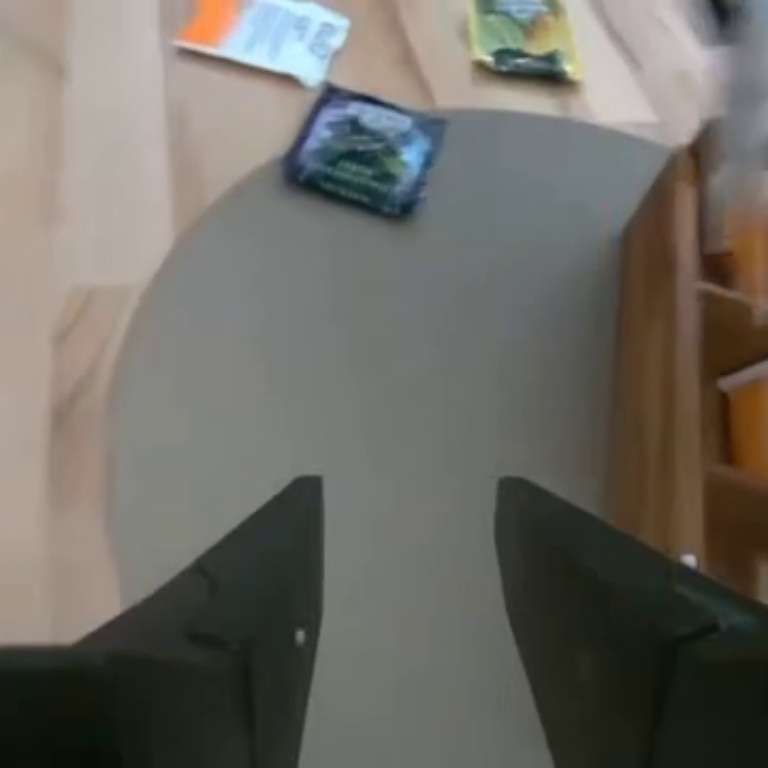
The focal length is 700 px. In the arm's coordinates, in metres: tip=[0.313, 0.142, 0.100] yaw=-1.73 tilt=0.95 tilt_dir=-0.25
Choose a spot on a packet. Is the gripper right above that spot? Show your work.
Packet: at (361, 156)
Spot straight below the gripper: (341, 665)
Error right in the image ≈ 0.005 m
Error up in the image ≈ 0.223 m
Image right, in the arm's axes = (cos(yaw), sin(yaw)) = (cos(-1.73), sin(-1.73)) = (-0.159, -0.987)
Image up, in the arm's axes = (-sin(yaw), cos(yaw)) = (0.987, -0.159)
Move = error right × image right + error up × image up = 0.005 × (-0.159, -0.987) + 0.223 × (0.987, -0.159) = (0.219, -0.040) m
New position = tip + move = (0.313, 0.142) + (0.219, -0.040) = (0.532, 0.102) m
Distance to move = √(0.219² + (-0.040)²) = 0.223 m
Lined up (within 0.02 m)? 0.223 ≥ 0.02, so no
